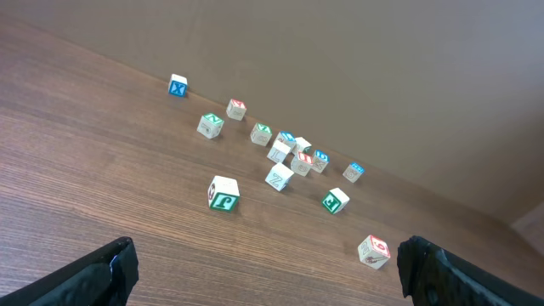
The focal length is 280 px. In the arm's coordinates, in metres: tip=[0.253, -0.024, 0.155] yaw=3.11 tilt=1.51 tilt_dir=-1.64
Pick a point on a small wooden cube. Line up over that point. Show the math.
Small wooden cube: at (375, 255)
Spot straight below the gripper: below the image
Error right in the image ~ 0.236 m
Error up in the image ~ 0.196 m
Image right, in the arm's axes = (cos(yaw), sin(yaw)) = (cos(3.11), sin(3.11)) = (-1.000, 0.032)
Image up, in the arm's axes = (-sin(yaw), cos(yaw)) = (-0.032, -1.000)
Move = error right * image right + error up * image up = 0.236 * (-1.000, 0.032) + 0.196 * (-0.032, -1.000) = (-0.242, -0.188) m
Target = tip + move = (0.253, -0.024) + (-0.242, -0.188) = (0.011, -0.212) m
Distance to move = sqrt((-0.242)**2 + (-0.188)**2) = 0.306 m
Lined up before moving (within 0.02 m)? 0.306 >= 0.02, so no
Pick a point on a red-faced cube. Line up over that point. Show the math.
Red-faced cube: at (301, 162)
Spot straight below the gripper: below the image
Error right in the image ~ 0.132 m
Error up in the image ~ 0.363 m
Image right, in the arm's axes = (cos(yaw), sin(yaw)) = (cos(3.11), sin(3.11)) = (-1.000, 0.032)
Image up, in the arm's axes = (-sin(yaw), cos(yaw)) = (-0.032, -1.000)
Move = error right * image right + error up * image up = 0.132 * (-1.000, 0.032) + 0.363 * (-0.032, -1.000) = (-0.144, -0.359) m
Target = tip + move = (0.253, -0.024) + (-0.144, -0.359) = (0.109, -0.383) m
Distance to move = sqrt((-0.144)**2 + (-0.359)**2) = 0.387 m
Lined up before moving (within 0.02 m)? 0.387 >= 0.02, so no
